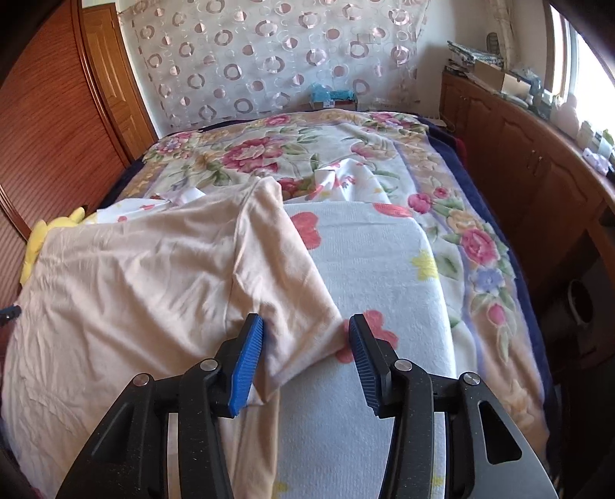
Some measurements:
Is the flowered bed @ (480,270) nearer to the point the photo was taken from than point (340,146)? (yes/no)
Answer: Yes
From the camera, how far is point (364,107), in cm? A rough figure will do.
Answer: 143 centimeters
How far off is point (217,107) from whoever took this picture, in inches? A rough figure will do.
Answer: 59 inches
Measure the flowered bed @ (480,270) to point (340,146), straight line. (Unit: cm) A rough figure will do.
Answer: 67 centimeters
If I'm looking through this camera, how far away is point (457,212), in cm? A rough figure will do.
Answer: 60 centimeters
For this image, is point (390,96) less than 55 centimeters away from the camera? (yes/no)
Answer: No
